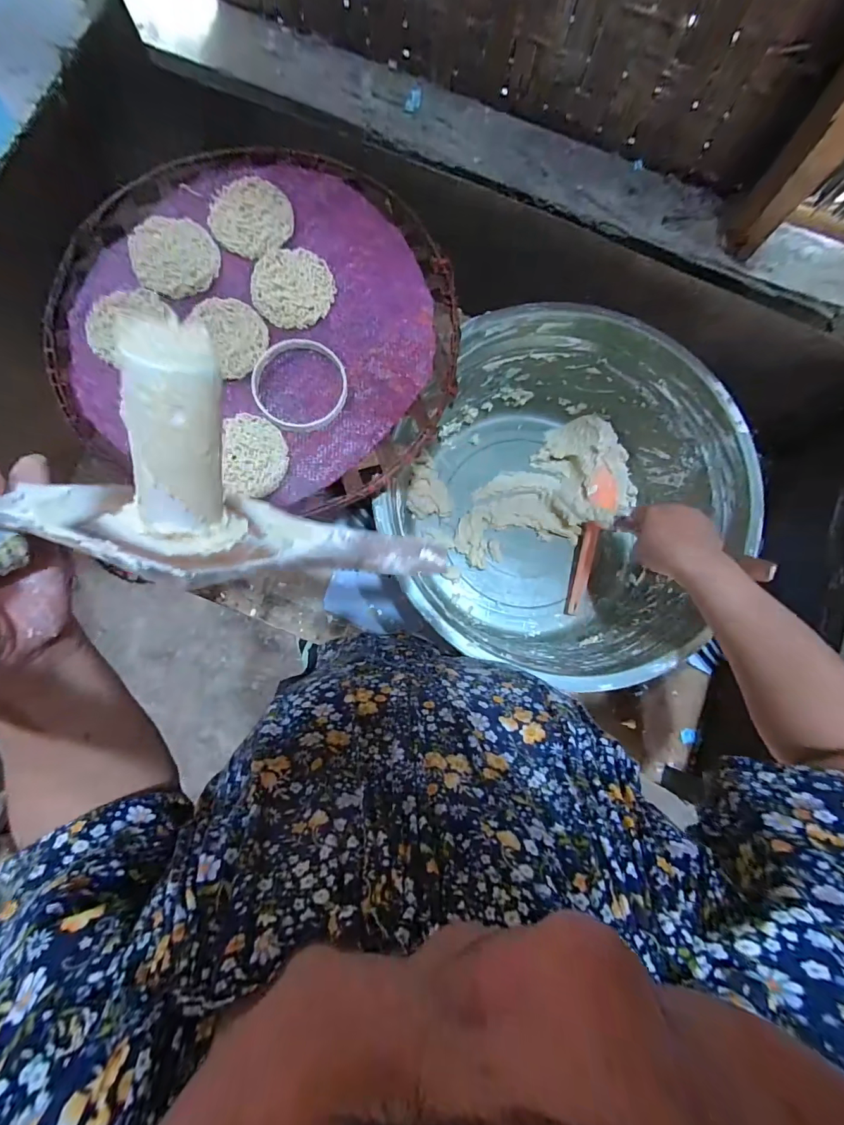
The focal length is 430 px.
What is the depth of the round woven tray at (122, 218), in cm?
42.2
